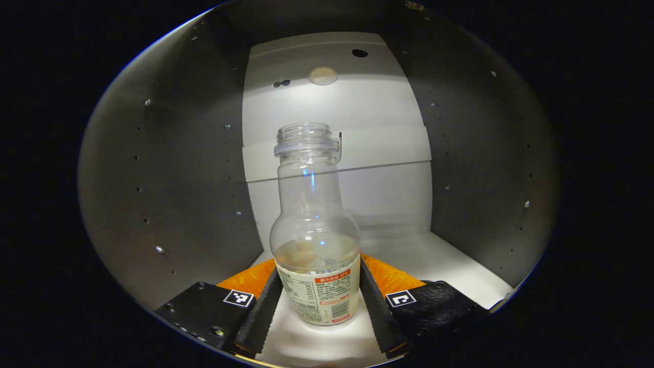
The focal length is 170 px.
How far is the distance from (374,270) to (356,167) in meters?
0.17

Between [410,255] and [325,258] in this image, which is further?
[410,255]

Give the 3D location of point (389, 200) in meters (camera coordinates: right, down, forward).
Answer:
(0.100, 0.024, 0.244)

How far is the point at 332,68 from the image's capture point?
226 millimetres

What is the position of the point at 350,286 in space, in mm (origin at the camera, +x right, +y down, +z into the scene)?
(16, 77, 90)

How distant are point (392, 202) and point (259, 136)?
0.25 m

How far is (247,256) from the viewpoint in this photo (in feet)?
0.70

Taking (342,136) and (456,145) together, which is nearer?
(456,145)

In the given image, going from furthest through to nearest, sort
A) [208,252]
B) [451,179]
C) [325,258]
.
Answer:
[451,179] > [208,252] > [325,258]

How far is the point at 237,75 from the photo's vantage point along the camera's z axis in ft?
0.69

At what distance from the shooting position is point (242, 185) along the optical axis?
241mm

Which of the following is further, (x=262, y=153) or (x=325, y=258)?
(x=262, y=153)

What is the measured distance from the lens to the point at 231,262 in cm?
17.5

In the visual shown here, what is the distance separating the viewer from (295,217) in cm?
9.0

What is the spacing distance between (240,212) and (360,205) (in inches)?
7.37

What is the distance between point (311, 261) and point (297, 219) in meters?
0.03

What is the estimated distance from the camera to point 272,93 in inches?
9.22

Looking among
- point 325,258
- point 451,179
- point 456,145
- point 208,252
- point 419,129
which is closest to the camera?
point 325,258

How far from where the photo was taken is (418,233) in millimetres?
252

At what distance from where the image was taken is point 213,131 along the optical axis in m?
0.17

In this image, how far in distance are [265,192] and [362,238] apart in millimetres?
180

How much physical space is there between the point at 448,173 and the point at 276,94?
12.47 inches

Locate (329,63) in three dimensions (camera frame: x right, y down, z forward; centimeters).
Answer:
(0.6, -26.7, 22.5)
